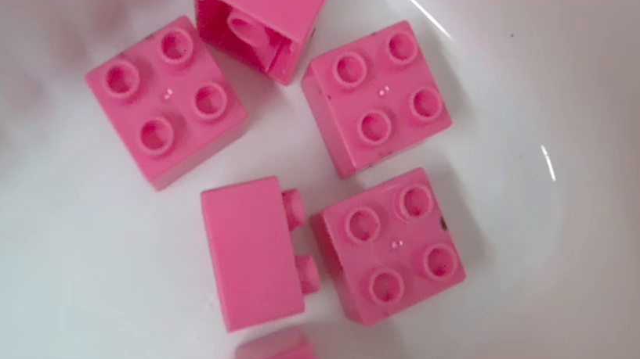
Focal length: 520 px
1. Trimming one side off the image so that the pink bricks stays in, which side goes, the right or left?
right
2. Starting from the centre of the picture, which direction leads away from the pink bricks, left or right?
right
